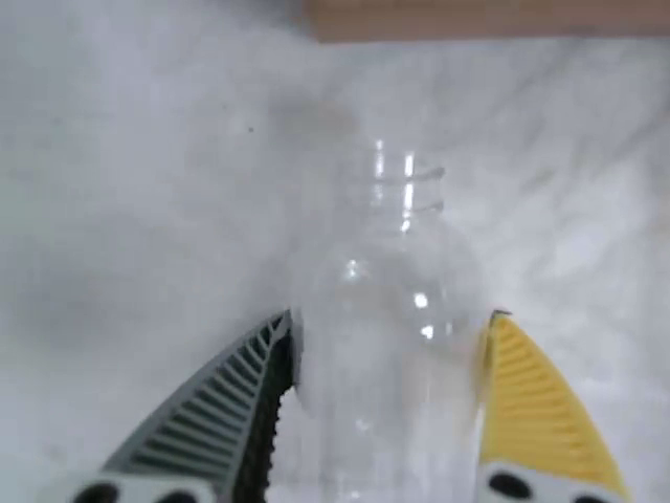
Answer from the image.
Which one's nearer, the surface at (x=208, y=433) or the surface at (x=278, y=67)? surface at (x=208, y=433)
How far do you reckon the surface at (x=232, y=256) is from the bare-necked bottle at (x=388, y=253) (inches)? 1.6
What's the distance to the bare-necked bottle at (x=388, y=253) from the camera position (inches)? 4.6
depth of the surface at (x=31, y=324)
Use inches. 5.1
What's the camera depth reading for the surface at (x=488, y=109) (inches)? 4.4
